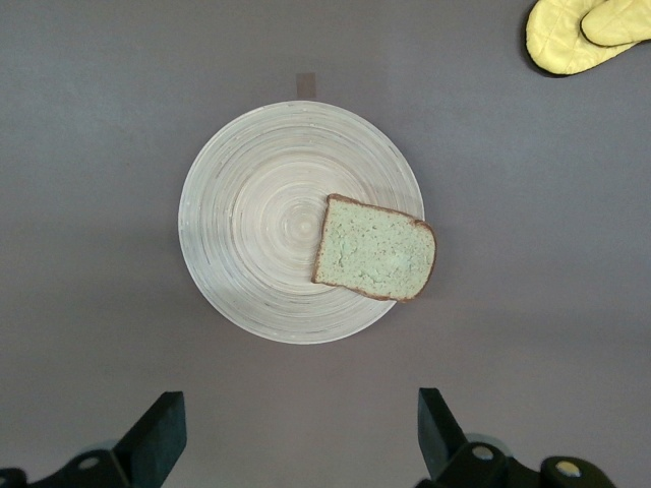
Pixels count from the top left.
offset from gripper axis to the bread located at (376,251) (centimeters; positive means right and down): (6.8, -3.0)
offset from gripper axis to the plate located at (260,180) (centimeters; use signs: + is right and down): (-7.6, -11.9)
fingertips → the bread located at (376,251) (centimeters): 33.1
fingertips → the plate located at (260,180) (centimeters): 37.6
